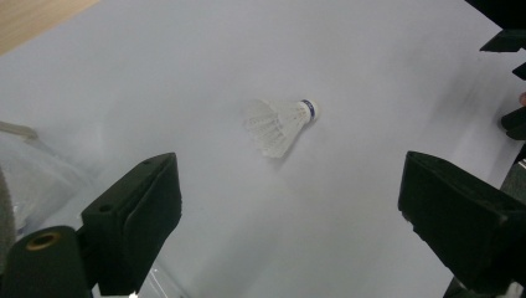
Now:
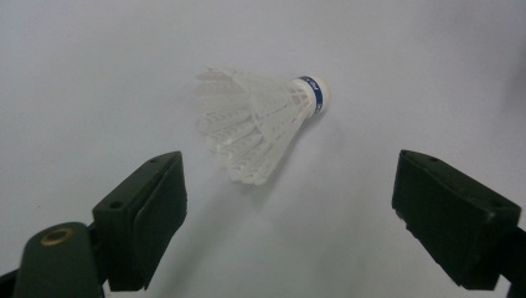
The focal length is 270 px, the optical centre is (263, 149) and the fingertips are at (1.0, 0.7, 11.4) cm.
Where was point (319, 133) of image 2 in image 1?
[313, 132]
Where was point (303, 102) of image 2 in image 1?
[303, 115]
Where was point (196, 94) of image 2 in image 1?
[243, 107]
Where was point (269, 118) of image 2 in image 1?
[286, 125]
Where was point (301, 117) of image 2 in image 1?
[302, 123]
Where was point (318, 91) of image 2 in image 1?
[312, 109]
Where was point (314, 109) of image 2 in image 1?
[309, 119]
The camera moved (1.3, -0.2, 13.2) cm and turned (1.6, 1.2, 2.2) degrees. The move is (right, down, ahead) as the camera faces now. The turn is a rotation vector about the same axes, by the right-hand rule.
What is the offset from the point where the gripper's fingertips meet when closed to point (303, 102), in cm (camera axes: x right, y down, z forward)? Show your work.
In image 1: (303, 115)
Lens distortion: small, but the parallax is too slight for a reliable depth
Estimated depth ≈ 15.2 cm
Right of the camera = (x − centre x) × depth ÷ focal length = (303 − 263) × 15.2 ÷ 270 = 2.3 cm
Down from the camera = (y − centre y) × depth ÷ focal length = (102 − 149) × 15.2 ÷ 270 = -2.6 cm
Offset = (right, down, depth) − fingertips = (2.3, -2.6, 15.2) − (1.0, 0.7, 11.4) = (1.3, -3.3, 3.8) cm
Between the fingers? no
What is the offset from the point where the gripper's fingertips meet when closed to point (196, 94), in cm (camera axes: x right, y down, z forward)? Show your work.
In image 1: (243, 107)
Lens distortion: small
Without the rotation = (243, 107) rotated by (-1.6, -1.2, -2.2) degrees = (236, 116)
Parallax in x = 236 − 196 = 40 px
Pixels from centre = 236 − 263 = -27 px
Depth = (focal length × move right − pixels from centre × move ahead) ÷ parallax = (270 × 1.3 − (-27) × 13.2) ÷ 40 = (351 − (-356.4)) ÷ 40 = 707.4 ÷ 40 = 17.7 cm
Right of the camera = (x − centre x) × depth ÷ focal length = (196 − 263) × 17.7 ÷ 270 = -4.4 cm
Down from the camera = (y − centre y) × depth ÷ focal length = (94 − 149) × 17.7 ÷ 270 = -3.6 cm
Offset = (right, down, depth) − fingertips = (-4.4, -3.6, 17.7) − (1.0, 0.7, 11.4) = (-5.4, -4.3, 6.3) cm
Between the fingers? no
